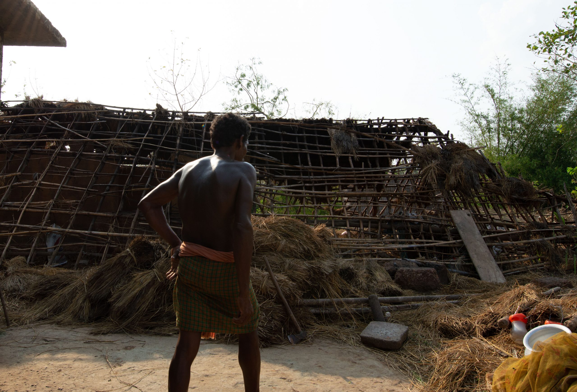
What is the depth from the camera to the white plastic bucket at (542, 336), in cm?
239.6
